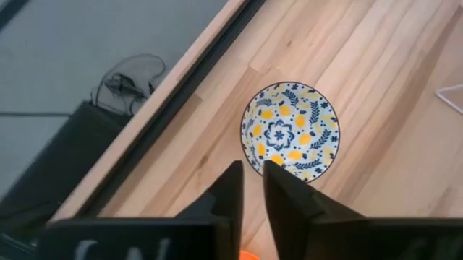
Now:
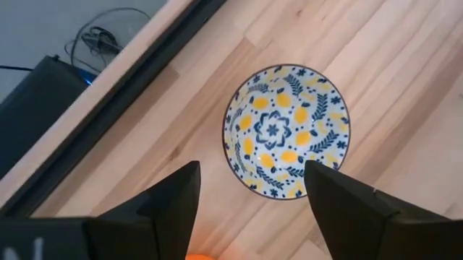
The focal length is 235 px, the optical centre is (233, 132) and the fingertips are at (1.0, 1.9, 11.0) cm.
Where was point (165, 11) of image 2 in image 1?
[190, 52]
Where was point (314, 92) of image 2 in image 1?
[307, 101]
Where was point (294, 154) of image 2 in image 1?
[298, 153]
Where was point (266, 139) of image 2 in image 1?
[275, 142]
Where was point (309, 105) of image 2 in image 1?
[305, 112]
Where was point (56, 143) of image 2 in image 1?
[116, 159]
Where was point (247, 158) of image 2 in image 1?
[261, 158]
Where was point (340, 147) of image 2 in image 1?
[333, 141]
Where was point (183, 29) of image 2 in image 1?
[204, 66]
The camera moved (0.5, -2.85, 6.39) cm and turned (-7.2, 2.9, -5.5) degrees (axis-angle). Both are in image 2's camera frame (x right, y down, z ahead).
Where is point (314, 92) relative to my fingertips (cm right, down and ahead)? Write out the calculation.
In image 1: (307, 101)
Lens distortion: small
Without the rotation = (307, 101) rotated by (7.2, -2.9, 5.5) degrees = (300, 78)
Shift in x = 300 - 314 = -14 px
Pixels from centre = 300 - 233 = 67 px
Depth = (focal length * move right - pixels from centre * move ahead) / shift = (235 * 0.5 - 67 * 6.39) / (-14) = (117.5 - 428.13) / (-14) = -310.63 / (-14) = 22.2 cm
Right of the camera = (x - centre x) * depth / focal length = (314 - 233) * 22.2 / 235 = 7.7 cm
Down from the camera = (y - centre y) * depth / focal length = (92 - 132) * 22.2 / 235 = -3.8 cm
From the fingertips = (right, down, depth) - fingertips = (7.7, -3.8, 22.2) - (1.0, 1.9, 11.0) = (6.7, -5.7, 11.2) cm
Between the fingers? no
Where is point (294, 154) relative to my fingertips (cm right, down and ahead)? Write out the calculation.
In image 1: (298, 153)
Lens distortion: small
Without the rotation = (298, 153) rotated by (7.2, -2.9, 5.5) degrees = (284, 129)
Shift in y = 129 - 154 = -25 px
Pixels from centre = 129 - 132 = -3 px
Depth = (focal length * move down - pixels from centre * move ahead) / shift = (235 * (-2.85) - (-3) * 6.39) / (-25) = (-669.75 - (-19.17)) / (-25) = -650.58 / (-25) = 26.0 cm
Right of the camera = (x - centre x) * depth / focal length = (294 - 233) * 26.0 / 235 = 6.7 cm
Down from the camera = (y - centre y) * depth / focal length = (154 - 132) * 26.0 / 235 = 2.4 cm
From the fingertips = (right, down, depth) - fingertips = (6.7, 2.4, 26.0) - (1.0, 1.9, 11.0) = (5.7, 0.5, 15.0) cm
Between the fingers? no
